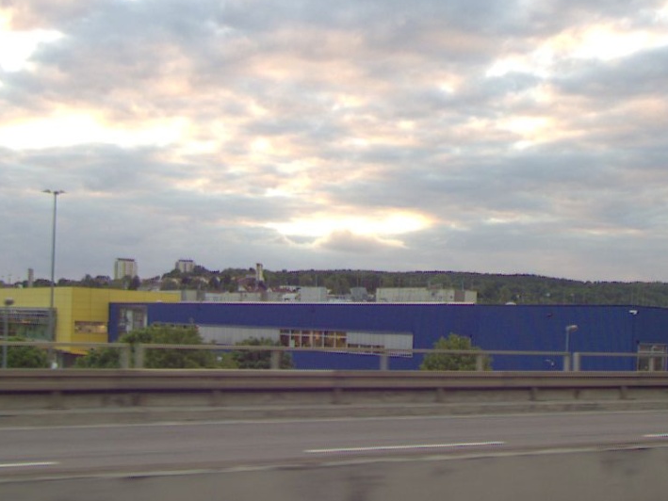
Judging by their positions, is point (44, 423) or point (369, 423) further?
point (369, 423)

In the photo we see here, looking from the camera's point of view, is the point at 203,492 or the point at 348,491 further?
the point at 348,491

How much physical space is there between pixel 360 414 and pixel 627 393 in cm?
750

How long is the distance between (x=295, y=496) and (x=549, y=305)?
76115 mm

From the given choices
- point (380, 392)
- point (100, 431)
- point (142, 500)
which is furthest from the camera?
point (380, 392)

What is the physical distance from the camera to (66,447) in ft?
35.3

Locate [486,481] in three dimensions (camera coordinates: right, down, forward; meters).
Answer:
(1.11, 1.61, 6.62)

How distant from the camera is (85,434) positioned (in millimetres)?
12321

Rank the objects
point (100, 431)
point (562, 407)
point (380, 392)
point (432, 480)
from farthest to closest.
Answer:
point (562, 407), point (380, 392), point (100, 431), point (432, 480)

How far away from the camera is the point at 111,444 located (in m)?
11.0

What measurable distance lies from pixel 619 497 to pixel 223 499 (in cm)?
342

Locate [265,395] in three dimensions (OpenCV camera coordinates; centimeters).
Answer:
(-120, 245, 1610)

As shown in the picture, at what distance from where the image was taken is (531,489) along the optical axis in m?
6.78

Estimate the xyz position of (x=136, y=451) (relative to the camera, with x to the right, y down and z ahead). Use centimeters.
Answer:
(-231, 223, 1063)

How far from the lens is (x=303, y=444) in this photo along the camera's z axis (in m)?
11.7

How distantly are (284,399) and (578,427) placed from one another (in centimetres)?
506

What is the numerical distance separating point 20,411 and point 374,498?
9177mm

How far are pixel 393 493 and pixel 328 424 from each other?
8632 millimetres

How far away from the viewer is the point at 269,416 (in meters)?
15.4

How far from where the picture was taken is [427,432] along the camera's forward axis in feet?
44.4

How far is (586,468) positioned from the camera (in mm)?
7128

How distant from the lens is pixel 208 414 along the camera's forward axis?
14.9 metres

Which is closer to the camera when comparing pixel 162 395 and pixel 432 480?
pixel 432 480
